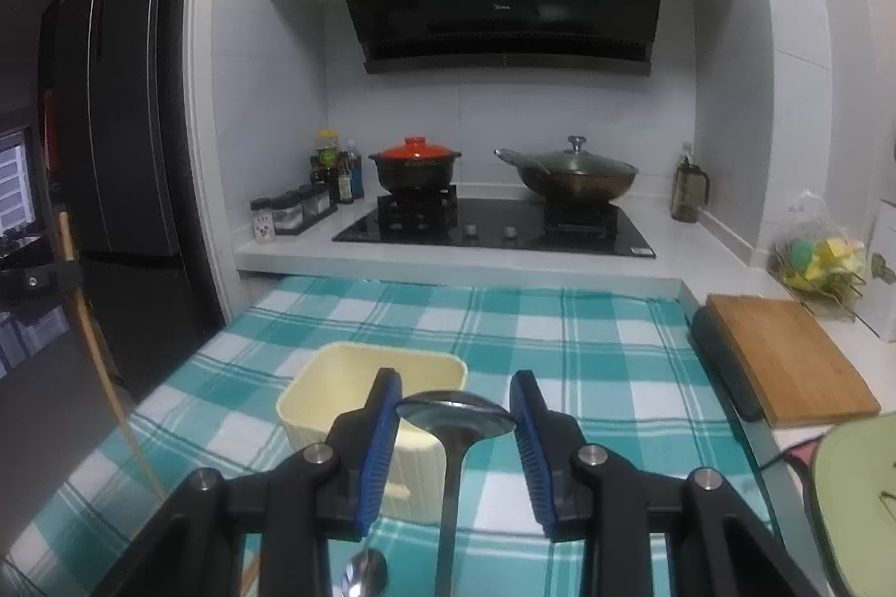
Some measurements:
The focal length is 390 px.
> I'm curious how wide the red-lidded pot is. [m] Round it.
0.20m
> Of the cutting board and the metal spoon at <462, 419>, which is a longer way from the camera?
The cutting board
